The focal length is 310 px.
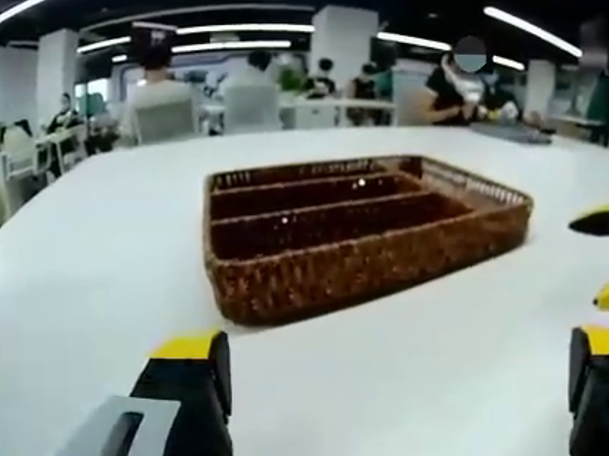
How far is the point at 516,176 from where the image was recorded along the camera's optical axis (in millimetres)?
539

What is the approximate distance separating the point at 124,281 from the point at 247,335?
0.496 feet

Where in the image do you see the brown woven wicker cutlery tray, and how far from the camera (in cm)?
(367, 266), 23.5 cm

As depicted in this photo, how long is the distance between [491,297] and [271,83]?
2.270m

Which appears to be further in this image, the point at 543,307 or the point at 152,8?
the point at 152,8

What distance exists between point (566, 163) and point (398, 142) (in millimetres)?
537

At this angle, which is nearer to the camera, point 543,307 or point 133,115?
point 543,307

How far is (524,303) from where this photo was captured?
0.682 feet

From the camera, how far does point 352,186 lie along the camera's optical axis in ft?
1.275

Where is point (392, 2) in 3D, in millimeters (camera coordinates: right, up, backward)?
(1036, 3133, -3407)

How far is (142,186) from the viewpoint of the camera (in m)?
0.542

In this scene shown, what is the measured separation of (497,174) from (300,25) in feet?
14.909

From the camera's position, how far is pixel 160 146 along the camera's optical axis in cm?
90.8

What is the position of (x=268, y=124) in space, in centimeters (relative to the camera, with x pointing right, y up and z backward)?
(-29.3, 75.5, -225.4)

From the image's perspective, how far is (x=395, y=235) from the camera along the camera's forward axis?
233mm

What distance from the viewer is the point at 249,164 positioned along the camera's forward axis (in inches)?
25.54

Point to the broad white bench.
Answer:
(101, 251)

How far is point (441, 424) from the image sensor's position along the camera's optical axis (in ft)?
0.437

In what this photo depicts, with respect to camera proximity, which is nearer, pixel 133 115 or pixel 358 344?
pixel 358 344
